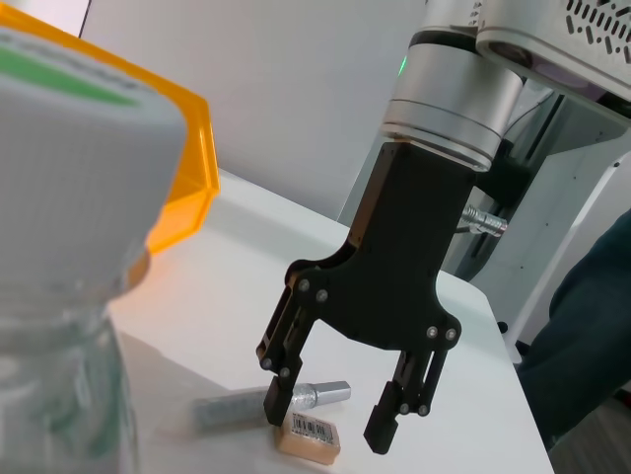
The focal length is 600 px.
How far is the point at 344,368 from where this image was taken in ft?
1.366

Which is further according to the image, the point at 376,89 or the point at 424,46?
the point at 376,89

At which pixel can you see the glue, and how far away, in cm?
(251, 407), 33.0 cm

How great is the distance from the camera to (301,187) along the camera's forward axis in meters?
0.810

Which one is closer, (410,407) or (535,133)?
(410,407)

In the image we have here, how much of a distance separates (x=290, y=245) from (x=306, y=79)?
0.265 m

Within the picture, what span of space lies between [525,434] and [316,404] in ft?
0.584

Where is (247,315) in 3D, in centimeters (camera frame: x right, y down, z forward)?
(-4.4, 5.4, 43.1)

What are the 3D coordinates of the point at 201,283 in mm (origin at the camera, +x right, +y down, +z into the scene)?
(-80, 33, 447)

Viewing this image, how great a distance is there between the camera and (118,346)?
1.098 ft

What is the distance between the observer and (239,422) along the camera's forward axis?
0.317 m

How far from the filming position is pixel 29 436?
252 mm

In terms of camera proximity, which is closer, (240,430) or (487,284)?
(240,430)

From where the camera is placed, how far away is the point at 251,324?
1.379 feet

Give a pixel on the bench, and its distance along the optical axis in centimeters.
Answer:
(237, 297), 44.8 centimeters

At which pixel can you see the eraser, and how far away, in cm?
(309,436), 30.9 cm

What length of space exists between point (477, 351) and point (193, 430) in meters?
0.330

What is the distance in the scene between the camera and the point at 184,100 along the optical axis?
0.444 meters

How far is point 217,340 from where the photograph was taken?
0.383 meters

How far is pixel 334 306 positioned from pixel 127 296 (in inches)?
7.15
